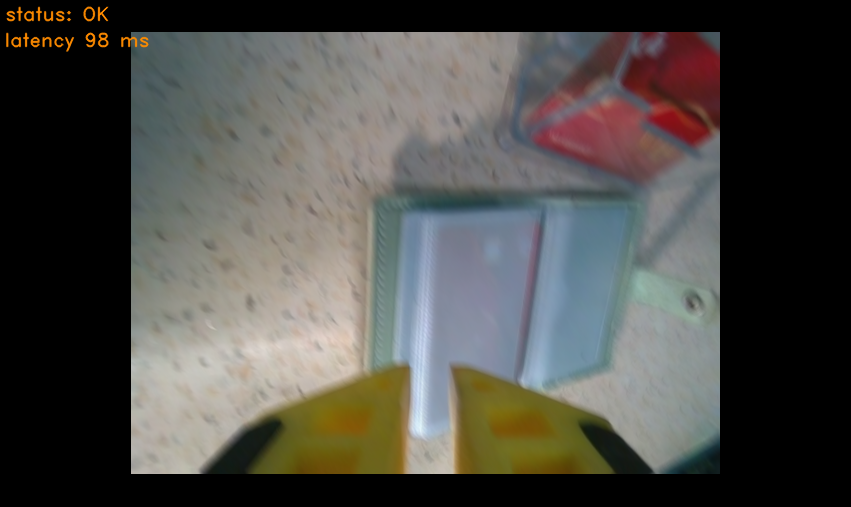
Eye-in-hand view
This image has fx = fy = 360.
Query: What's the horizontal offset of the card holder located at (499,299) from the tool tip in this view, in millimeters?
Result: right 29 millimeters
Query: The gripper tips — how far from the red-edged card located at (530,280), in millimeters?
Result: roughly 84 millimeters
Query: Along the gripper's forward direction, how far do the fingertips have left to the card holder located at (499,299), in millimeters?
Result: roughly 59 millimeters
